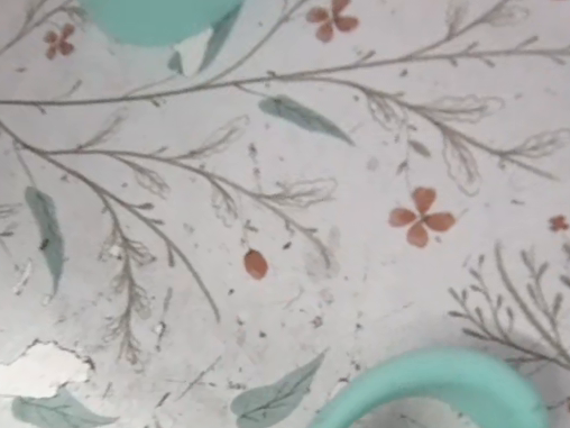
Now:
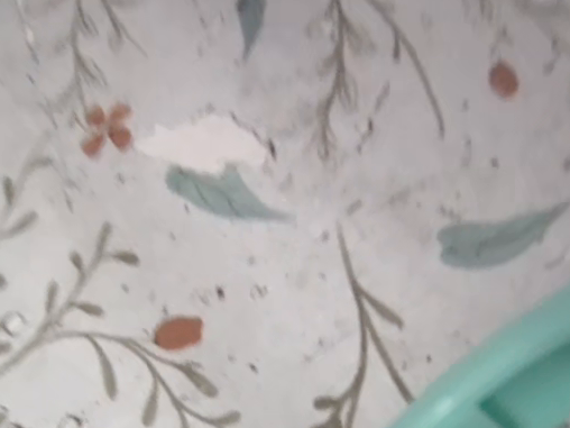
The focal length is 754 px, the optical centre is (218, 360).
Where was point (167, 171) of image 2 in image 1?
[12, 403]
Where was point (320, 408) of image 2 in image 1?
out of view
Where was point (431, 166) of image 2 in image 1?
[216, 349]
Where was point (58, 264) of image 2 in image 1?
out of view
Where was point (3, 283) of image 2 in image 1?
out of view
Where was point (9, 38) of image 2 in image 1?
out of view
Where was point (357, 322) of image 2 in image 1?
out of view
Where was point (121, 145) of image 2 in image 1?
out of view
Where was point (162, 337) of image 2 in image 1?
out of view
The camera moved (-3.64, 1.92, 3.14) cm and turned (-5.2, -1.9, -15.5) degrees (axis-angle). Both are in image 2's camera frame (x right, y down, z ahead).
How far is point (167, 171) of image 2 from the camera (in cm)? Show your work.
Match in image 1: (12, 403)
Lens distortion: small, but non-square pixels can throw off triangulation
Estimated depth ≈ 17.6 cm
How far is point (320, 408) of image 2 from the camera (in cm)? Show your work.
Match in image 1: out of view, so can't triangulate
Estimated depth ≈ 15.1 cm
